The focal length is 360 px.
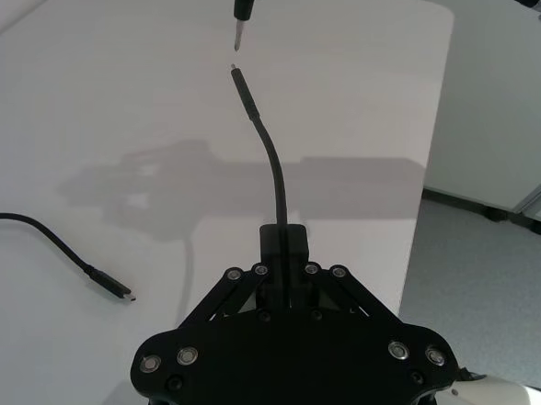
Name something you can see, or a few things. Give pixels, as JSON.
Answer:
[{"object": "data cable", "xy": [272, 159]}]

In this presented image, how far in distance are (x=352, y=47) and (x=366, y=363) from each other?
405 mm

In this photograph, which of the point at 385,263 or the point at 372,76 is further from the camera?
the point at 372,76

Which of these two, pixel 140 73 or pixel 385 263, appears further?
pixel 140 73

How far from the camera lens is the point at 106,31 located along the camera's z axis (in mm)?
432

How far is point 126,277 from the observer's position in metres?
0.256

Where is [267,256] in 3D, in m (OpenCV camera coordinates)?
(-0.001, 0.023, 0.157)

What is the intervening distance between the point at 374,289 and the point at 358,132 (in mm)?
156

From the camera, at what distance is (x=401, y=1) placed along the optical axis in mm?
493

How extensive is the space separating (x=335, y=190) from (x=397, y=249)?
7.0 centimetres

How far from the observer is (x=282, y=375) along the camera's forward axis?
0.317ft

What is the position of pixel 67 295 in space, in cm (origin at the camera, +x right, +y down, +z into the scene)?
(-13.9, 6.3, 24.6)

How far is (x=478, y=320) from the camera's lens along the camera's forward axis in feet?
3.955

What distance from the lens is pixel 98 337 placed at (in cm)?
23.2

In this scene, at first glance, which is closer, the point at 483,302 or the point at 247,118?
the point at 247,118

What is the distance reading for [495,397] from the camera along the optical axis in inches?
28.24

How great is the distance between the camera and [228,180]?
12.21 inches

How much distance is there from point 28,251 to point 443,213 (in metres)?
1.454
